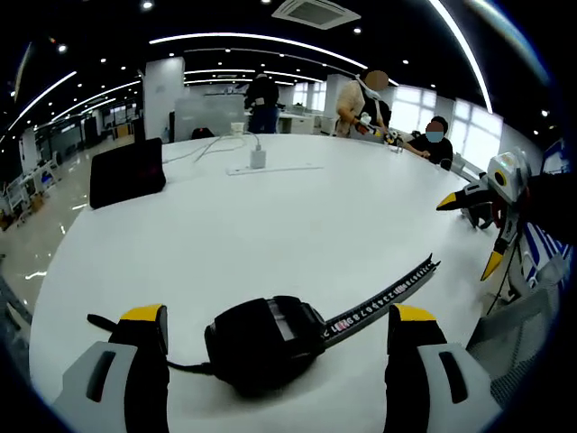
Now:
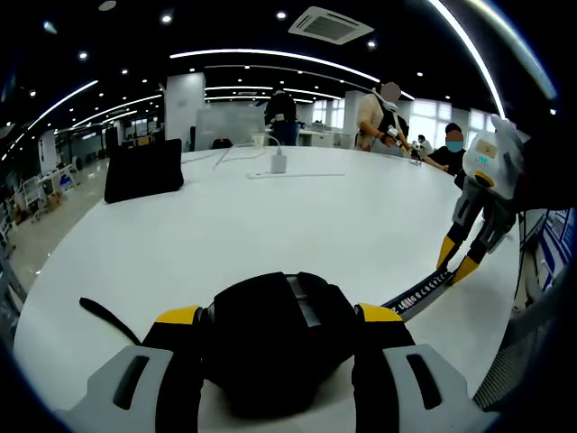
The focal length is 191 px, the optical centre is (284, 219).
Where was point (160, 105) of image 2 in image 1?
[138, 91]
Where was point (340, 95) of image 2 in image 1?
[322, 78]
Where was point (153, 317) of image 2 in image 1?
hidden
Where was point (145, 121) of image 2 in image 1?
[124, 108]
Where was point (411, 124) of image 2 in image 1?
[394, 109]
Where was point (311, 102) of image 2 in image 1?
[292, 84]
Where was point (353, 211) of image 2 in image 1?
[331, 209]
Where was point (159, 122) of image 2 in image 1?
[137, 108]
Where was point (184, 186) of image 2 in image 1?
[166, 186]
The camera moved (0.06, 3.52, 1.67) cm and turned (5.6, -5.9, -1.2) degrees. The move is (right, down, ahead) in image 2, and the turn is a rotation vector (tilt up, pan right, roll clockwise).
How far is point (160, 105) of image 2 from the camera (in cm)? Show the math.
Match in image 1: (138, 91)
Lens distortion: too large to triangulate
Depth ≈ 365.7 cm
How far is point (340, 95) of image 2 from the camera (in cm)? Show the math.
Match in image 1: (322, 78)
Lens distortion: too large to triangulate
Depth ≈ 519.2 cm
